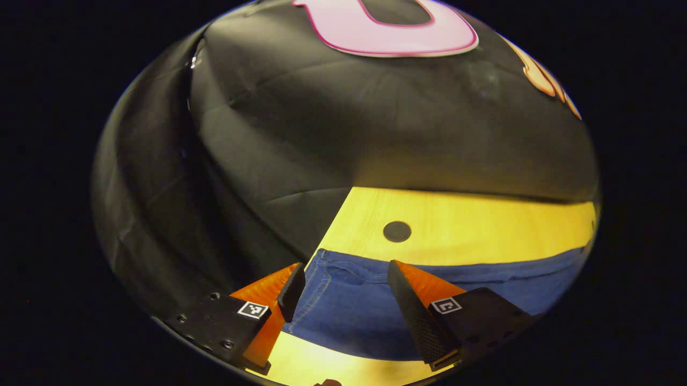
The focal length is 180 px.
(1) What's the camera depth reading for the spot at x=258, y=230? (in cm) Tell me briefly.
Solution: It's 49.5 cm away.
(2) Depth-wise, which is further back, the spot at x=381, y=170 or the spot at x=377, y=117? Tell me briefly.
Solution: I'd go with the spot at x=381, y=170.
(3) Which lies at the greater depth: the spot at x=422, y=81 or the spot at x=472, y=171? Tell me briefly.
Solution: The spot at x=472, y=171 is the more distant one.
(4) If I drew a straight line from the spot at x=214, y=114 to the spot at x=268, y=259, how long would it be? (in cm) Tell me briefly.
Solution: I get 53.6 cm.
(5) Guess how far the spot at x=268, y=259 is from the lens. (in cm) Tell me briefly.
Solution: Around 51.4 cm.
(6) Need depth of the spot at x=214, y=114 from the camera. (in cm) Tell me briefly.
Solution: Maybe 29.6 cm.
